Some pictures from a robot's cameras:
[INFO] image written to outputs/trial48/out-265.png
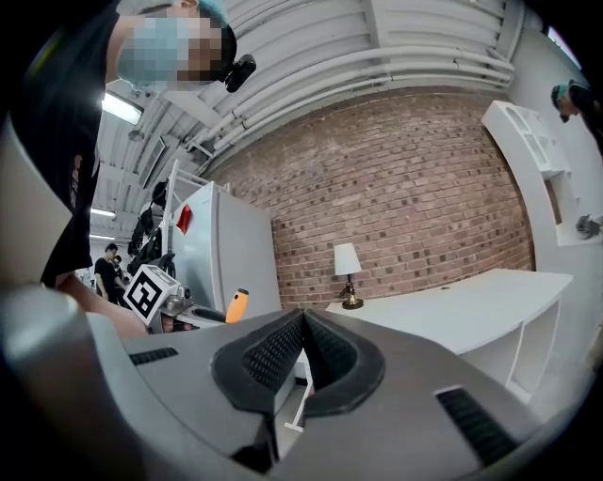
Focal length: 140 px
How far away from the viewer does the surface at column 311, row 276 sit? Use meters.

~1.039 metres

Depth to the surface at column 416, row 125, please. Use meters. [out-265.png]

~0.836 metres

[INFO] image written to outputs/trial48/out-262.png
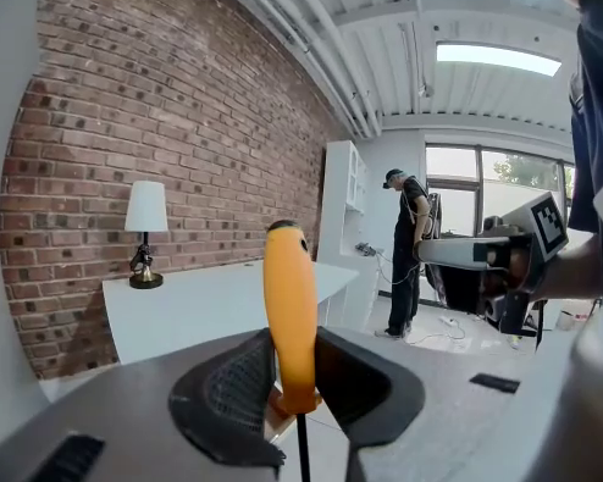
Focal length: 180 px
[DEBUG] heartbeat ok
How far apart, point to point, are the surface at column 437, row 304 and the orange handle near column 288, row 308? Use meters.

~3.180 metres

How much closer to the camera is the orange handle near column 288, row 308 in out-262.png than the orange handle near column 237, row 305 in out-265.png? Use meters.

0.123 metres

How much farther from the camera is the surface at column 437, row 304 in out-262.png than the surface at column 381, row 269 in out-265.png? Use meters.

1.490 metres

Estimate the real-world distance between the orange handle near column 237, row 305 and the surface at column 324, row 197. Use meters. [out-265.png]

~0.996 metres

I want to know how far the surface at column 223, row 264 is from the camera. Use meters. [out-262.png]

~1.031 metres

